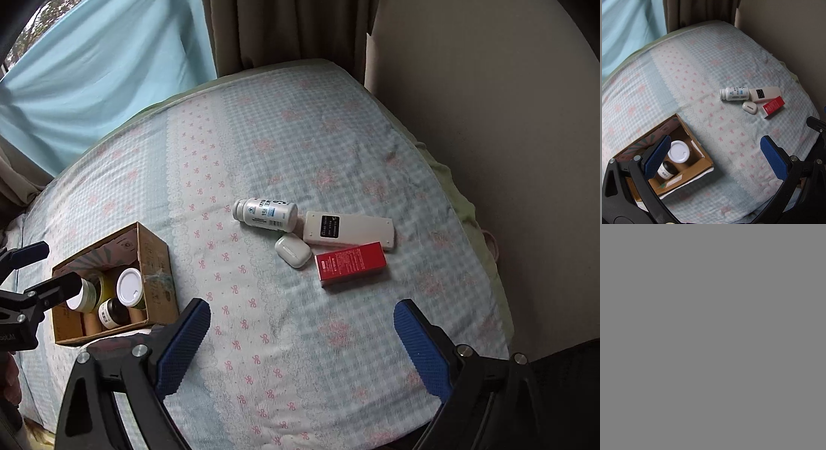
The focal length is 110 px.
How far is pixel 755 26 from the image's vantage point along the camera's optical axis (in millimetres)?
546

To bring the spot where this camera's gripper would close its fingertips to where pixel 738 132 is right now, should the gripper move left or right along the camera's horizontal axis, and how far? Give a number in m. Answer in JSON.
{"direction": "right", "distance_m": 0.083}

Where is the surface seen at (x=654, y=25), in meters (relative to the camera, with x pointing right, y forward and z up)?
(-0.468, 0.509, 0.657)

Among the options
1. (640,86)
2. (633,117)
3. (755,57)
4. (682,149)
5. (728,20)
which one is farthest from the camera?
(728,20)

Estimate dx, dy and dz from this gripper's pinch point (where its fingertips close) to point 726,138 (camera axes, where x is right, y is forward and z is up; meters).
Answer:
(0.040, 0.222, -0.064)

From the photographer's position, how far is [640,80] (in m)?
0.402

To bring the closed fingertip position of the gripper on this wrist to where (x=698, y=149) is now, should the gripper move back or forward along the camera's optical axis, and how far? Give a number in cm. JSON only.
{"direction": "forward", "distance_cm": 12.7}

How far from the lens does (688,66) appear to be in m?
0.430

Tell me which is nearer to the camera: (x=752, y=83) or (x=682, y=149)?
(x=682, y=149)

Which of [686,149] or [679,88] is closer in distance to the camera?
[686,149]

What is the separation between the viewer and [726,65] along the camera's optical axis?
0.441m

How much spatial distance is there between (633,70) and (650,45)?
19.9 cm

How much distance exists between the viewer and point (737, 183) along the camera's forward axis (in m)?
0.299

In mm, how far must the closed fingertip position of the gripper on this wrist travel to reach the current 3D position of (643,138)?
248

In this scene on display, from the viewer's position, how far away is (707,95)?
0.400 metres

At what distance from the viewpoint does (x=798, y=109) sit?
0.389m

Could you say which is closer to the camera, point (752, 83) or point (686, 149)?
point (686, 149)

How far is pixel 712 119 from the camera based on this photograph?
375mm

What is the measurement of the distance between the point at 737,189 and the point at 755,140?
19.3cm

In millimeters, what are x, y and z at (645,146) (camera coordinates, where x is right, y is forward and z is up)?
(-233, 294, -120)

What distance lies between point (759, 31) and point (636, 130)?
0.953 m

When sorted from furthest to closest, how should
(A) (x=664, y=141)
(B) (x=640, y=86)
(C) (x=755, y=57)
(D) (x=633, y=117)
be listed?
(C) (x=755, y=57) → (B) (x=640, y=86) → (D) (x=633, y=117) → (A) (x=664, y=141)

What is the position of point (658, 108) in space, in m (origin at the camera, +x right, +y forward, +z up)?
(-0.217, 0.373, 0.010)

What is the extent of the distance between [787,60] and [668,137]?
0.800 meters

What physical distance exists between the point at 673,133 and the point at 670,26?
68.9cm

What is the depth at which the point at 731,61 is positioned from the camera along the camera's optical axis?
45.1 centimetres

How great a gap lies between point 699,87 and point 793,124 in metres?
0.436
